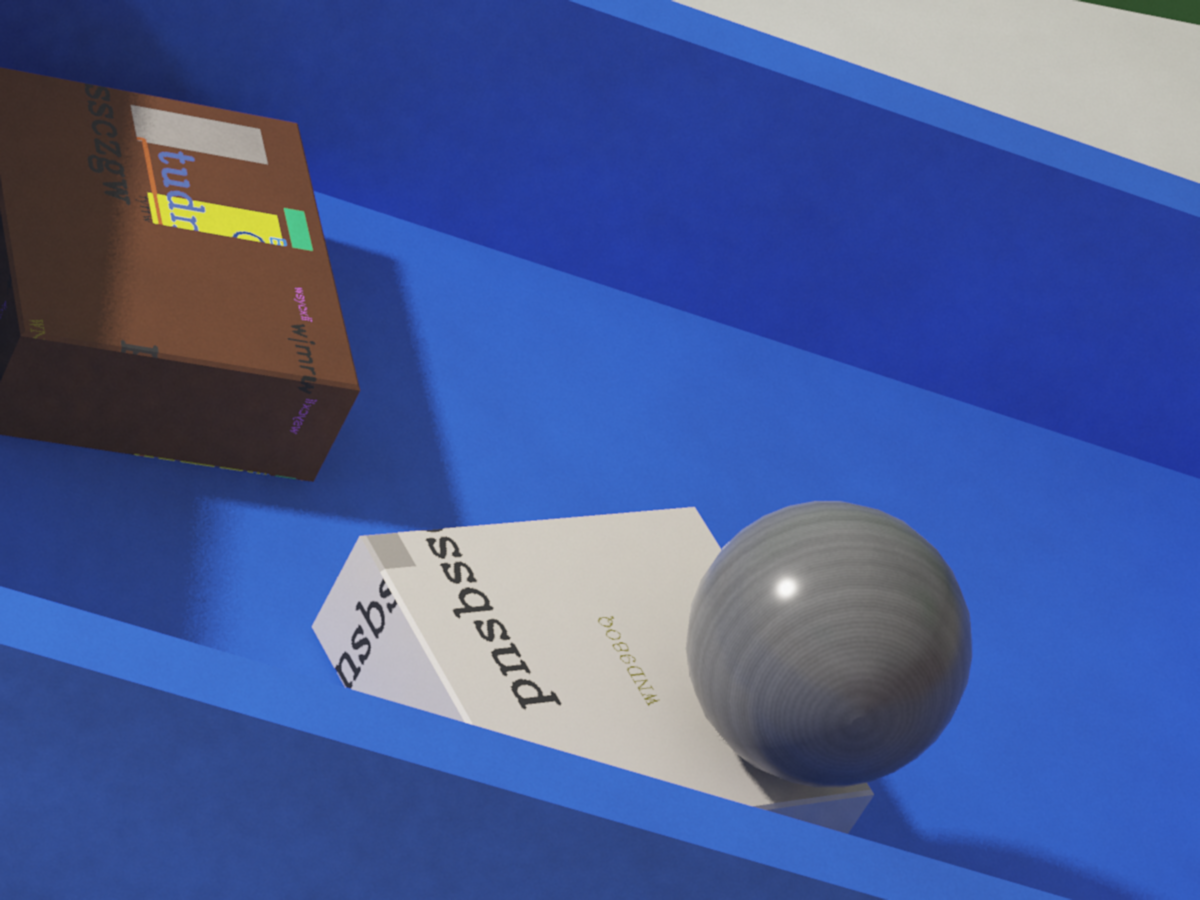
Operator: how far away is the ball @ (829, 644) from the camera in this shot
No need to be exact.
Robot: around 32 inches
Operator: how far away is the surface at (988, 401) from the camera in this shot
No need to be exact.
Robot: around 40 inches
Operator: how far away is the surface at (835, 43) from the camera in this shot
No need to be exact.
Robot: around 44 inches
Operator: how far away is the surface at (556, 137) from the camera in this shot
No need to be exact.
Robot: around 38 inches
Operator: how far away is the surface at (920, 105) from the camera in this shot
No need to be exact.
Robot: around 38 inches
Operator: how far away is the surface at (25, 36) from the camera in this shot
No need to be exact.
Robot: around 37 inches
